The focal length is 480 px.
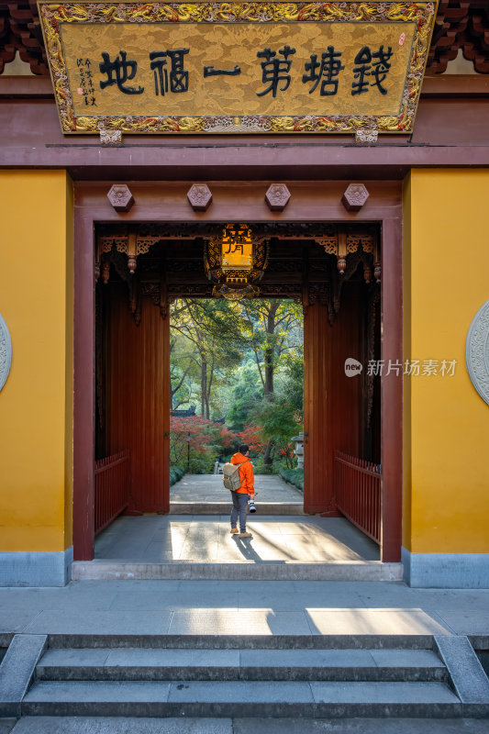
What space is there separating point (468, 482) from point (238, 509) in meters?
2.77

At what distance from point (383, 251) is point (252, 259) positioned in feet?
4.81

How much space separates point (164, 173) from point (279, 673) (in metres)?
4.25

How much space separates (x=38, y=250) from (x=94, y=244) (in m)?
0.54

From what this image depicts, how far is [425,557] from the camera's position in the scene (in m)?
4.34

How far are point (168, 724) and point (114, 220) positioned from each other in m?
4.11

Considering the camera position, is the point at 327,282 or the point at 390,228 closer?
the point at 390,228

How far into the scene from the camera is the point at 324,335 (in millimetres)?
7277

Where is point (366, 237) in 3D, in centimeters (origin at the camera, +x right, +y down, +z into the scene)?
(129, -137, 504)

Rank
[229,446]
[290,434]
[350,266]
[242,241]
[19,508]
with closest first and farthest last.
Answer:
[19,508] < [242,241] < [350,266] < [290,434] < [229,446]

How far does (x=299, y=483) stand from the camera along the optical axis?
10.2 metres

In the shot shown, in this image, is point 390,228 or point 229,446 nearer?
point 390,228

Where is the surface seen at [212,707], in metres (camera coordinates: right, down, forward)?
(-0.20, 2.16, 3.01)

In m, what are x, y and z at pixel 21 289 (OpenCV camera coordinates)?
(-2.09, -0.73, 4.45)

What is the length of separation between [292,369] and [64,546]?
9527 mm

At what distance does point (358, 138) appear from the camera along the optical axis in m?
4.39

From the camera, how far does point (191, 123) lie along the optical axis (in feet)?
14.3

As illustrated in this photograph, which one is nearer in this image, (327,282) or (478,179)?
(478,179)

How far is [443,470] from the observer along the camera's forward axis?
4.39 meters

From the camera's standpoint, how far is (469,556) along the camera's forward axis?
4340mm

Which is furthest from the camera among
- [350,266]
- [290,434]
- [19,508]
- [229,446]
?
[229,446]

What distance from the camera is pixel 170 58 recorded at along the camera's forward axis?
412 cm

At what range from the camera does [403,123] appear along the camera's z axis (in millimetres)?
4355
